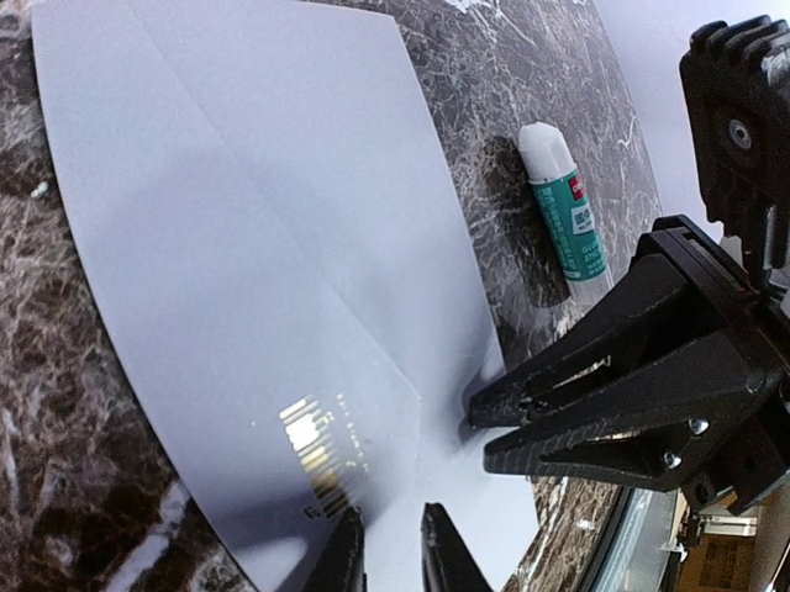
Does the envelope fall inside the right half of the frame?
No

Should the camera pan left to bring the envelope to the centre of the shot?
Yes

